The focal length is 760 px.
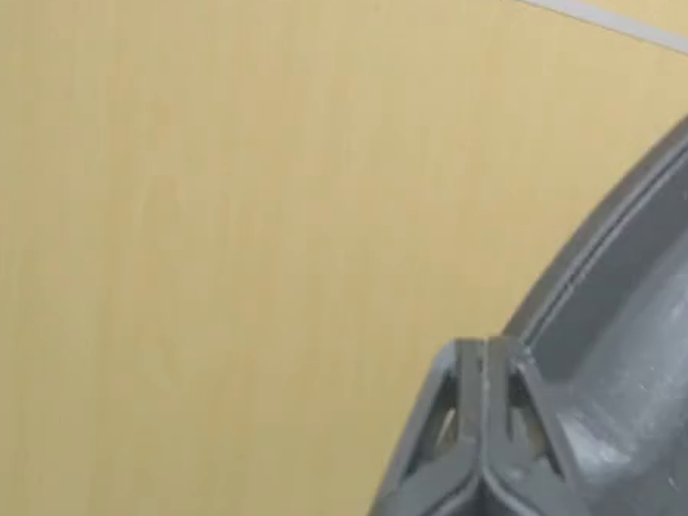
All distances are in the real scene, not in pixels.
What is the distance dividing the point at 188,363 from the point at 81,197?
0.593 feet

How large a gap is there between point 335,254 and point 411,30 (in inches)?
9.29

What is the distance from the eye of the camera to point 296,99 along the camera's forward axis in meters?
0.73

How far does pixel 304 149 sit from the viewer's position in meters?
0.74

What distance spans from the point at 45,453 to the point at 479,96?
54.7cm

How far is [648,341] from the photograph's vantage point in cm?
17.8

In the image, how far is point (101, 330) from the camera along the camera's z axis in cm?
69.0

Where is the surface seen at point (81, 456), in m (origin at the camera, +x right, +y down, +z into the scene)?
(-0.228, 0.177, 0.710)

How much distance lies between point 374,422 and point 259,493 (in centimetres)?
14.8

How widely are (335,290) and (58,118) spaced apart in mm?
301

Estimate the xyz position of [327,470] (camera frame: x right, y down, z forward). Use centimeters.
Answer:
(-1.9, 24.2, 86.2)

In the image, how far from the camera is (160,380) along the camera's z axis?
2.397 ft

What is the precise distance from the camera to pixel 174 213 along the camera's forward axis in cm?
69.6

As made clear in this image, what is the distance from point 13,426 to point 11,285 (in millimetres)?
121

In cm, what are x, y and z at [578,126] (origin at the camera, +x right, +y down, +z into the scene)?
(29.1, -16.6, 93.1)

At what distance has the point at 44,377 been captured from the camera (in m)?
0.68

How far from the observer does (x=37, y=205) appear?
0.64 meters

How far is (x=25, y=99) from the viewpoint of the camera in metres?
0.61
